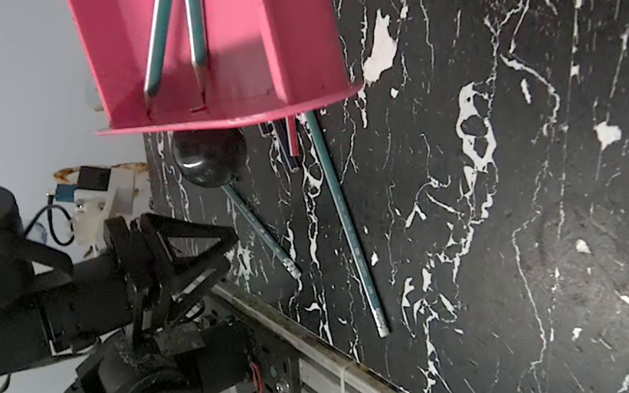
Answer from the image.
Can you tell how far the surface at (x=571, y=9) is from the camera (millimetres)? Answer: 217
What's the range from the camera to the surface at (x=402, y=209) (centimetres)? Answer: 33.2
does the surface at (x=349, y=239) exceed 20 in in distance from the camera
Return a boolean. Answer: false
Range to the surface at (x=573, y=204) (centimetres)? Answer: 23.2
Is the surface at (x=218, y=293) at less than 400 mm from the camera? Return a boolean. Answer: false
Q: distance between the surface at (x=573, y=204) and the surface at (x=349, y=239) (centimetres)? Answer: 17.7
